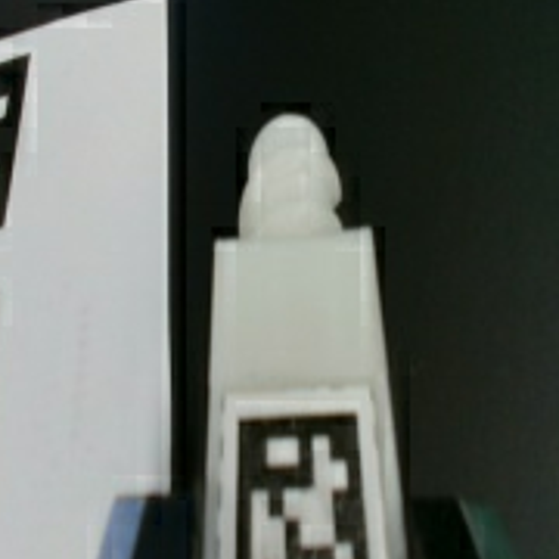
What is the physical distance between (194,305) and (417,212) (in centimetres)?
6.2

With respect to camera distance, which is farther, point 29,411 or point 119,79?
point 119,79

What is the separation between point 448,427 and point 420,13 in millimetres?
88

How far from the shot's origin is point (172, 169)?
149mm

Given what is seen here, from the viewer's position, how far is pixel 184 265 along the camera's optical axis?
13.5 cm

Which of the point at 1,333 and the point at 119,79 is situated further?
the point at 119,79

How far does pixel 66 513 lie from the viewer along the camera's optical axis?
0.111 m

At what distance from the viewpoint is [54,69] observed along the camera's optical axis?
17.1cm

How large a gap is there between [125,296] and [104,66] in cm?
6.1

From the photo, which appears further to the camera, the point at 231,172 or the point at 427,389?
the point at 231,172

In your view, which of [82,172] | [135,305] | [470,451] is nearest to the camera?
[470,451]

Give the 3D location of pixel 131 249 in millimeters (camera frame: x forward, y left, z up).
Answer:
(138, 42, 5)

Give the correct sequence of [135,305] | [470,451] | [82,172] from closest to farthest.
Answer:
[470,451] → [135,305] → [82,172]

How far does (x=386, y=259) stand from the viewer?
0.428 feet

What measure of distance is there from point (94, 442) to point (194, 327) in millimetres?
29

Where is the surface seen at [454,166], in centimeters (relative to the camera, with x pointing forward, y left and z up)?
(14.0, -4.9, 1.8)

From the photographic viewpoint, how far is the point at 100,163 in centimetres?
15.2

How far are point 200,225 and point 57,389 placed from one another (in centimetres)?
4.5

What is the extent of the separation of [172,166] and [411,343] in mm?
77

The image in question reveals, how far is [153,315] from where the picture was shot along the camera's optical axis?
5.08 inches

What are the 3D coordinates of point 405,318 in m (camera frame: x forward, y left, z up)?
(0.123, -0.031, -0.005)

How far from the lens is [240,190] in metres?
0.143

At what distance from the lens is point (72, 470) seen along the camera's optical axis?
0.115 m
